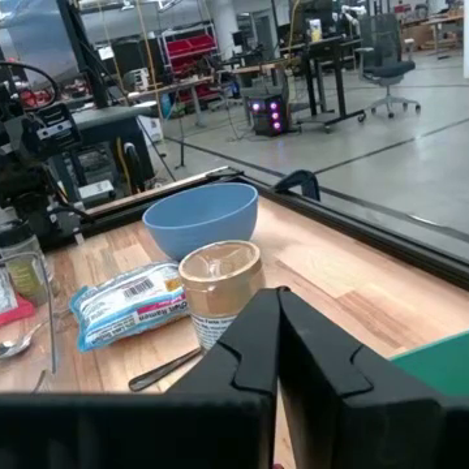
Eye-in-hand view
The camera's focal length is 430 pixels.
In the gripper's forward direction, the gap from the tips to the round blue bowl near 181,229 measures 36 centimetres.
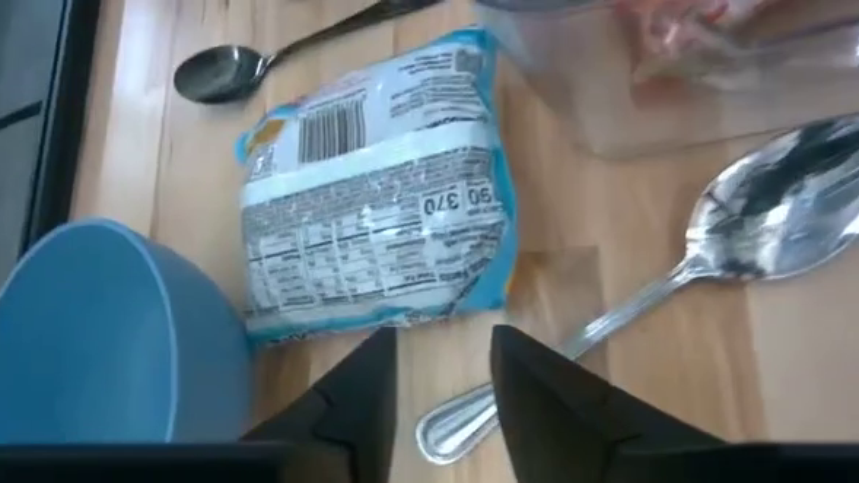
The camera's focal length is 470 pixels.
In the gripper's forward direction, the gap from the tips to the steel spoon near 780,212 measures 4 centimetres.
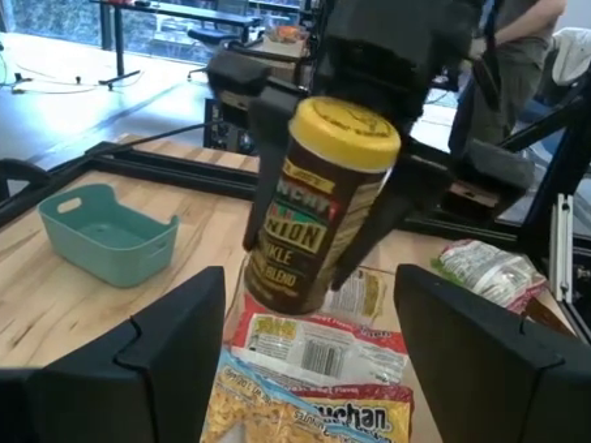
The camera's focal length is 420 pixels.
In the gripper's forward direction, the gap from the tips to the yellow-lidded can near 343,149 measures 7 centimetres.
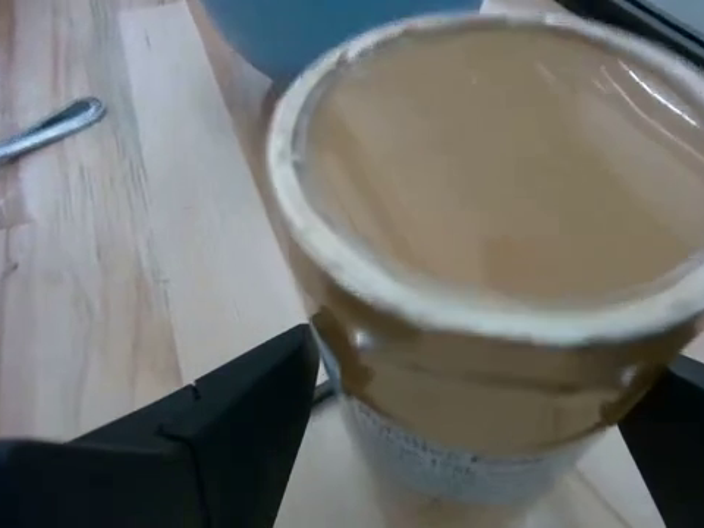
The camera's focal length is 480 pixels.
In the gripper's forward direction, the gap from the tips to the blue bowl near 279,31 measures 11 centimetres.
